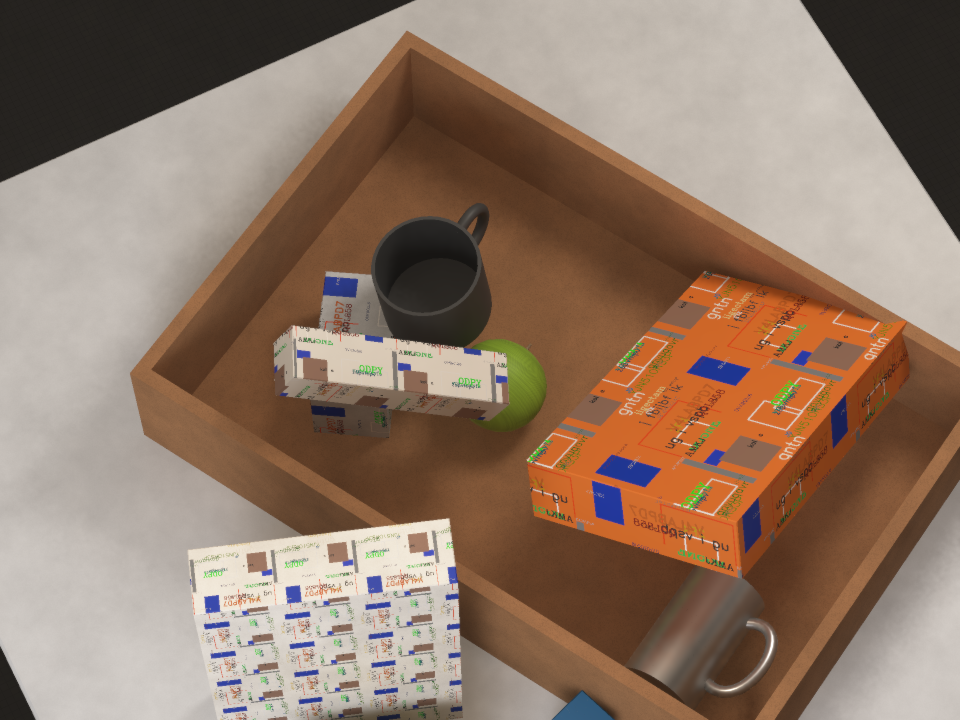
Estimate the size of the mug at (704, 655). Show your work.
True span ≈ 11.5 cm
Edge pixels: (675, 697), (753, 587)
Apparent span = √((753 − 675)² + (697 − 587)²) = 135 px
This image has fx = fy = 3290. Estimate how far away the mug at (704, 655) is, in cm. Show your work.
Distance = focal length × true span / apparent span = 3290 × 11.5 / 135 = 280.3 cm
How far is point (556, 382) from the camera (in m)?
2.834
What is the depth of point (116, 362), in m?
2.849
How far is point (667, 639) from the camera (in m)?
2.659
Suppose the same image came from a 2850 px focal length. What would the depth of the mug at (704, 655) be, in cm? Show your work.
Distance = focal length × true span / apparent span = 2850 × 11.5 / 135 = 242.8 cm
